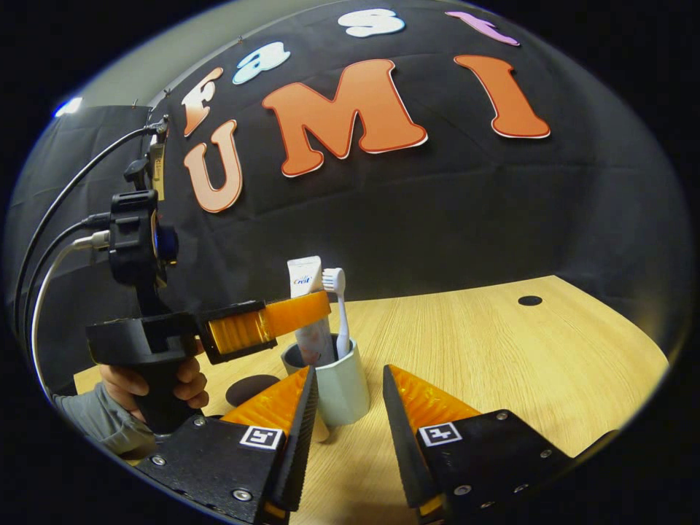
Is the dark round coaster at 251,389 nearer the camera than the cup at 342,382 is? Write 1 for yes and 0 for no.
0

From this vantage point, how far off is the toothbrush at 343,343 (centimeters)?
18.5 centimeters.

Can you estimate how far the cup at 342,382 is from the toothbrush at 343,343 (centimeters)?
3.9 centimeters.

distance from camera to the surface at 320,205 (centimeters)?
55.5 centimeters.

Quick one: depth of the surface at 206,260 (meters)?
0.776 meters.

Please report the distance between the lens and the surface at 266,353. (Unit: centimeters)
38.3 centimeters.

